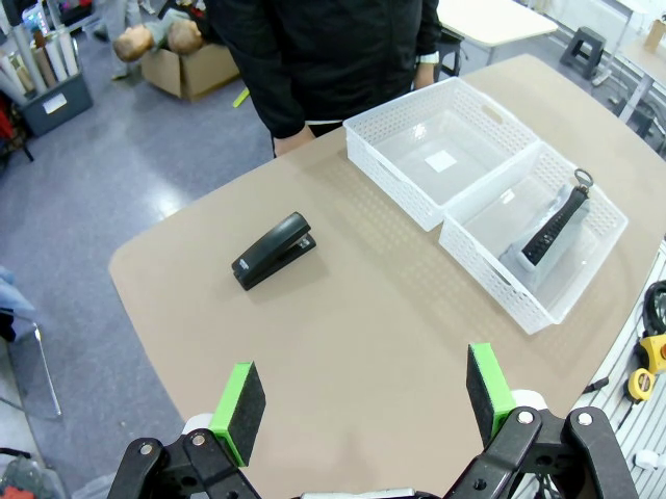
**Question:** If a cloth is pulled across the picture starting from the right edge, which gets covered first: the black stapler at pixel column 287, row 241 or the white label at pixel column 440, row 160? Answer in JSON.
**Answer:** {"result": "the white label"}

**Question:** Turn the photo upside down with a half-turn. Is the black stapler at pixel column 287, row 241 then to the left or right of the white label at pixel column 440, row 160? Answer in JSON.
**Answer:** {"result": "right"}

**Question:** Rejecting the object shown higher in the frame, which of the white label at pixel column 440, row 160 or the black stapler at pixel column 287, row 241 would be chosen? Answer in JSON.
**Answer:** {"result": "the black stapler"}

